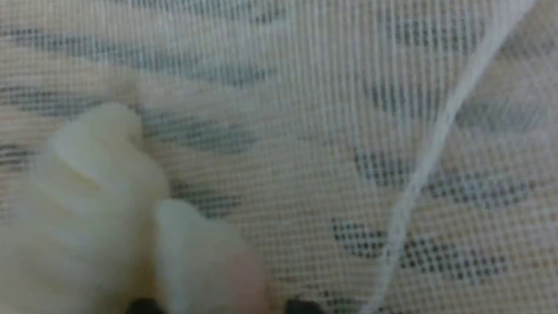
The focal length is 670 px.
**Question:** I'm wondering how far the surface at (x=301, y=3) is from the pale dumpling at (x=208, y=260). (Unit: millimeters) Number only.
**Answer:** 53

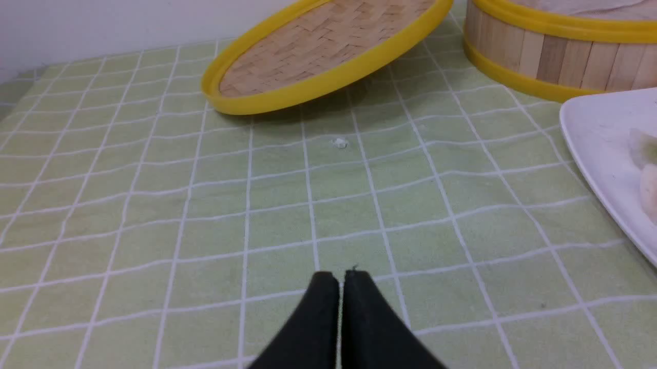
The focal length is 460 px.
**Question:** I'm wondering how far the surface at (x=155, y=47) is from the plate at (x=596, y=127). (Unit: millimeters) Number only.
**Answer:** 494

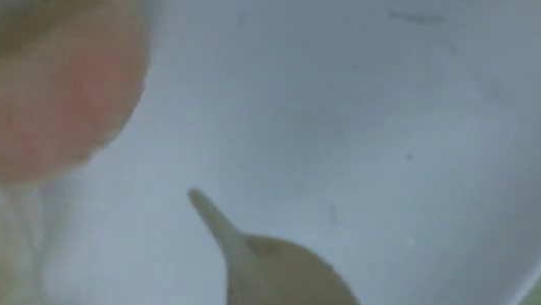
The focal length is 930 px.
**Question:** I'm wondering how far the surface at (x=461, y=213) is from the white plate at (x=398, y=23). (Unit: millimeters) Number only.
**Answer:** 39

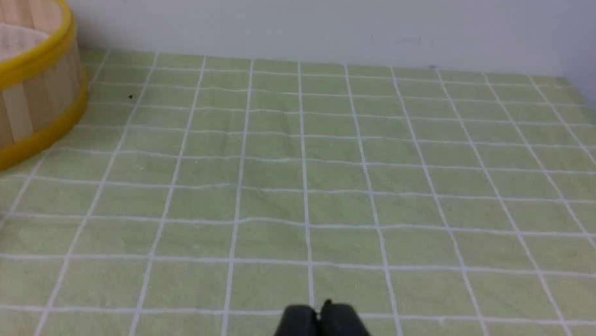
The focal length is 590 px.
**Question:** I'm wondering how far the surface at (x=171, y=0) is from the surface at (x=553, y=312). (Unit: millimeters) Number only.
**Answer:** 442

